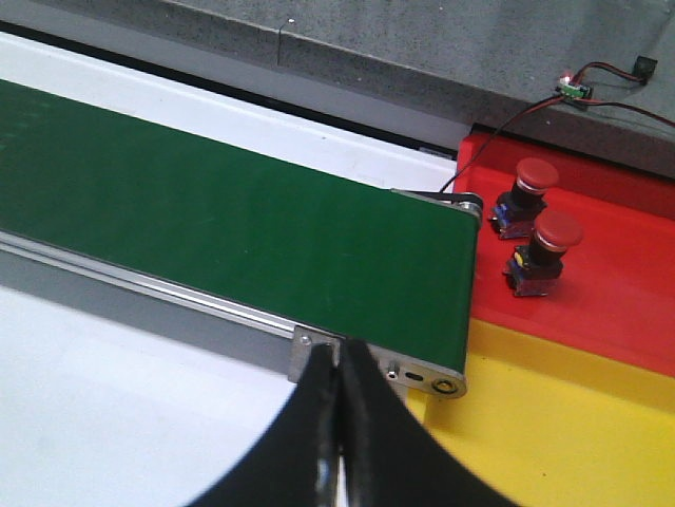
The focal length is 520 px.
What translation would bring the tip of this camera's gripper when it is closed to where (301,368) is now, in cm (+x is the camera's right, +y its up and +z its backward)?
(-2.6, -5.6, -24.4)

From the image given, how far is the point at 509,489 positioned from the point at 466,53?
1.389 ft

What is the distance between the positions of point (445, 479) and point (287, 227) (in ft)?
1.071

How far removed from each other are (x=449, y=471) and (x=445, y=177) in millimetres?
518

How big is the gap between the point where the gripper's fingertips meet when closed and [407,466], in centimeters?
4.9

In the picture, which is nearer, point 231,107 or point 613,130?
point 613,130

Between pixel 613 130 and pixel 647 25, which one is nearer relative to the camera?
pixel 613 130

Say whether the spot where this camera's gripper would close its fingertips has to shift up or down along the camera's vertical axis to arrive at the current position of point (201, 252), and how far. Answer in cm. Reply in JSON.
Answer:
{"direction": "up", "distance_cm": 2.4}

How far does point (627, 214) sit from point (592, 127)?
0.376ft

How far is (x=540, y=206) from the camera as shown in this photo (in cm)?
48.2

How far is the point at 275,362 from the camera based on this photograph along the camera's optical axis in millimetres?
388

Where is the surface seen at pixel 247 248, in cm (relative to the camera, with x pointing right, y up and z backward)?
(-6.1, -0.5, -36.6)

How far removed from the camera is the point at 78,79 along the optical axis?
585 mm

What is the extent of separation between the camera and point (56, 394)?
349mm

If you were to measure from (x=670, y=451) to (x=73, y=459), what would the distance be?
0.410m

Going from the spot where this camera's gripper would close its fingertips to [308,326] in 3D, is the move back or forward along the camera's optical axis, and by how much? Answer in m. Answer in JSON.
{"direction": "forward", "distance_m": 0.216}

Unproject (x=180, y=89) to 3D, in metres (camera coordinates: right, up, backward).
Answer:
(-0.176, 0.175, -0.602)

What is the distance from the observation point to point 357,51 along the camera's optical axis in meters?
0.527

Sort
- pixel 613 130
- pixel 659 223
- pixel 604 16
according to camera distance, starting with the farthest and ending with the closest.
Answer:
pixel 604 16
pixel 659 223
pixel 613 130

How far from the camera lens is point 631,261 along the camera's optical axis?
51.2 cm

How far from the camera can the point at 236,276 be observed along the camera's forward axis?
34.9 cm

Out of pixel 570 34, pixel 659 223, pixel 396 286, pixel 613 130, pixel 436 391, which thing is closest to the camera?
pixel 436 391

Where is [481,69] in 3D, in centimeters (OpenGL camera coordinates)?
(15.2, 17.8, -54.1)

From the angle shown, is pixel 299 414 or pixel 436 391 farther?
pixel 436 391

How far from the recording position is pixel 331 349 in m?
0.109

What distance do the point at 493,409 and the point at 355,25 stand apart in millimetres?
409

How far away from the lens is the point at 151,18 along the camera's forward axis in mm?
557
